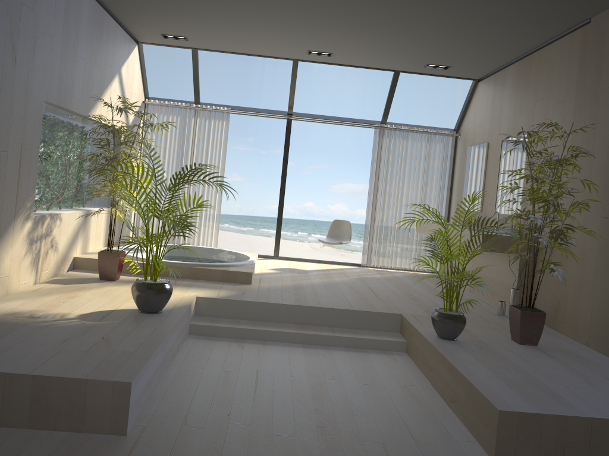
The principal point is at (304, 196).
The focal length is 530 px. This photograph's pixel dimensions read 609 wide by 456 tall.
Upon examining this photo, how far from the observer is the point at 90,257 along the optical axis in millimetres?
5423

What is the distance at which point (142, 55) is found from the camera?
7.02m

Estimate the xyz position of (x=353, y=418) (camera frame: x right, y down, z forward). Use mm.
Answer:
(282, 1277, 3025)

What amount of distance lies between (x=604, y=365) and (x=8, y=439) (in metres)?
3.68

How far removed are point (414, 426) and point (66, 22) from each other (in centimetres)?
428

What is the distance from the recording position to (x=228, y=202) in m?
17.6

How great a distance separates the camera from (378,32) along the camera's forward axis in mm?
5521

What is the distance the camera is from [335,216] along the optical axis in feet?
58.8

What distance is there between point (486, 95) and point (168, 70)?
40.2 feet

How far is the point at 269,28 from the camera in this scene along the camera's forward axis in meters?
5.74

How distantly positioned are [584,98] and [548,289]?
5.72 ft

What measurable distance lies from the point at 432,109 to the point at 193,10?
1326 centimetres

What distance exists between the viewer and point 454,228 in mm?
3779

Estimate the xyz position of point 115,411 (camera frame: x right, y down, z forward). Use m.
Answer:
(-0.92, 1.04, 2.56)

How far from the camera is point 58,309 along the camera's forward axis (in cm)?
376

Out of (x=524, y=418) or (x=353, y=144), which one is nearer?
(x=524, y=418)

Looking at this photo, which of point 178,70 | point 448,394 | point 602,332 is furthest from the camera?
point 178,70

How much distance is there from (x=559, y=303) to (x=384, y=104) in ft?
45.1

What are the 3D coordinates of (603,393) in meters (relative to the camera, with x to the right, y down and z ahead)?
(1.74, 1.15, 3.07)

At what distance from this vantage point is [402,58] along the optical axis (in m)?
6.43

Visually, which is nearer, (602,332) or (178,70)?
(602,332)

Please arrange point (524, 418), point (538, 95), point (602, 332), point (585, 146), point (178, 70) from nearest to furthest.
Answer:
point (524, 418) → point (602, 332) → point (585, 146) → point (538, 95) → point (178, 70)

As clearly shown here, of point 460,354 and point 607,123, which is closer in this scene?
point 460,354
